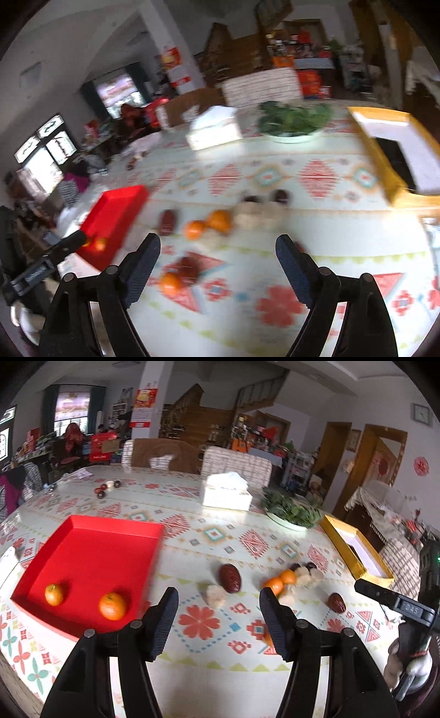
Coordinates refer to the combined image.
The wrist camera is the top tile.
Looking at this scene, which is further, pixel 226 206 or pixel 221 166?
pixel 221 166

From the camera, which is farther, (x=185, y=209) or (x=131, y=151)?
(x=131, y=151)

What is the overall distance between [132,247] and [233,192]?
22.6 centimetres

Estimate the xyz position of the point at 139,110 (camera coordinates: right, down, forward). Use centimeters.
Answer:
(-175.2, -179.8, 322.6)

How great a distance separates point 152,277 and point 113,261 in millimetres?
123

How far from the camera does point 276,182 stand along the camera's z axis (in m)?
0.28

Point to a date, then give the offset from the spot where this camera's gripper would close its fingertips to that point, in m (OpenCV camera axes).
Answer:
[188, 266], offset (-0.038, 0.062, 0.069)

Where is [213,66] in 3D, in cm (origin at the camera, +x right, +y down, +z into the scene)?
(-8.5, -274.6, 302.3)

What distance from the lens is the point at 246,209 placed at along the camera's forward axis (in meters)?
0.22

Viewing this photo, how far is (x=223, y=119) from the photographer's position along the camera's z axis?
0.45 meters

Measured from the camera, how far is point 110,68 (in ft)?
12.31

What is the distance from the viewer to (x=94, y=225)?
16.43 inches

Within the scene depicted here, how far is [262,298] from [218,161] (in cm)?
31.5

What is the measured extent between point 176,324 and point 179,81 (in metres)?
2.93

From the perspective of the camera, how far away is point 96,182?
0.75 m

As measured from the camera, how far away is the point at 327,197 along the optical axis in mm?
218

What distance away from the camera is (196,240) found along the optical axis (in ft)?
0.77

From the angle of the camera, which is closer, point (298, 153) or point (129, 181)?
point (298, 153)
